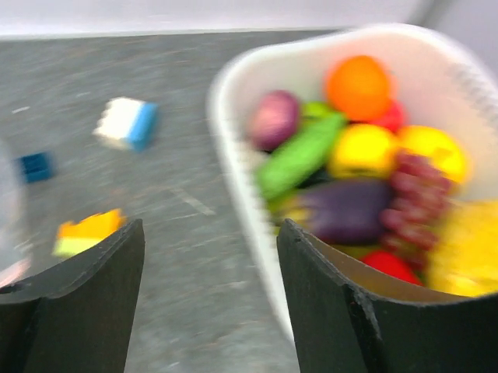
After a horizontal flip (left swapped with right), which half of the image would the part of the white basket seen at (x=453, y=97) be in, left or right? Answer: left
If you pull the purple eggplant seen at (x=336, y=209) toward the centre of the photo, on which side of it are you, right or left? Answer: left
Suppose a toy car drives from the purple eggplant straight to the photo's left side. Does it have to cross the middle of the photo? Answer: yes
